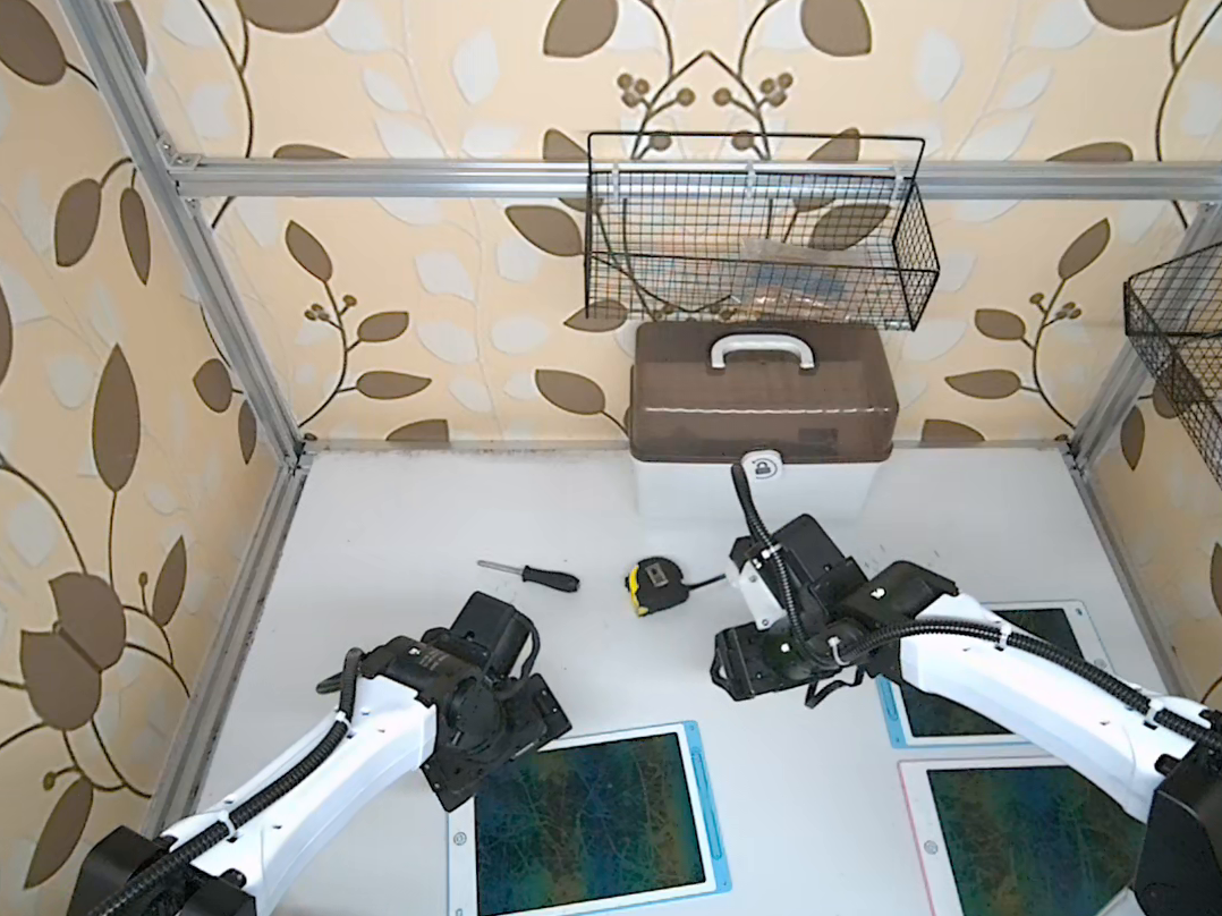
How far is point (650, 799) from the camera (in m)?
0.898
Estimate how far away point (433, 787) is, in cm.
77.4
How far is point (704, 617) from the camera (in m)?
1.051
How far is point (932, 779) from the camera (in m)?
0.910
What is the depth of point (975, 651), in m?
0.551
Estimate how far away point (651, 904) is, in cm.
83.8
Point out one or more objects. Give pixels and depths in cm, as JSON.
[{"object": "small black screwdriver", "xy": [532, 575], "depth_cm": 107.3}]
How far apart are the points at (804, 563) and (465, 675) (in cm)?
27.5
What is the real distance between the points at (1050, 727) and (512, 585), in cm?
69.9
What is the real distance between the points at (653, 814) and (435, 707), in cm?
38.7
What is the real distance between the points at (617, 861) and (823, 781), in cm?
24.0
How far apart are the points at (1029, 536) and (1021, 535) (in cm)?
1.0
